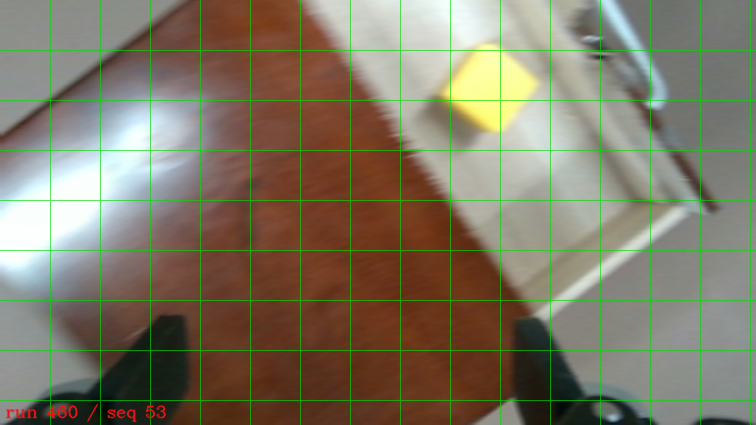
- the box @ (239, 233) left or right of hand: Left
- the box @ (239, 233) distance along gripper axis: 0.192 metres
